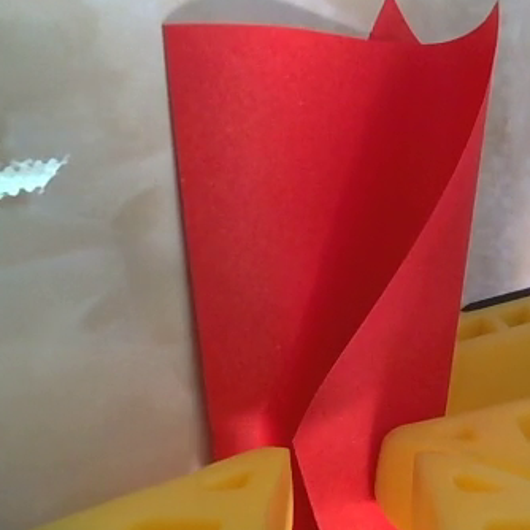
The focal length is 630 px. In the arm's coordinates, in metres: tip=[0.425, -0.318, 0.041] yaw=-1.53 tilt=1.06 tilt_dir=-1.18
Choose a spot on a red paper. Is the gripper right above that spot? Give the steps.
Red paper: at (329, 149)
Spot straight below the gripper: (253, 448)
Offset right in the image ≈ 0.016 m
Offset up in the image ≈ 0.048 m
Image right, in the arm's axes = (cos(yaw), sin(yaw)) = (cos(-1.53), sin(-1.53)) = (0.041, -0.999)
Image up, in the arm's axes = (-sin(yaw), cos(yaw)) = (0.999, 0.041)
Move = offset right × image right + offset up × image up = 0.016 × (0.041, -0.999) + 0.048 × (0.999, 0.041) = (0.049, -0.014) m
New position = tip + move = (0.425, -0.318) + (0.049, -0.014) = (0.474, -0.332) m
Distance to move = √(0.049² + (-0.014)²) = 0.051 m
Lined up (within 0.02 m)? 0.051 ≥ 0.02, so no
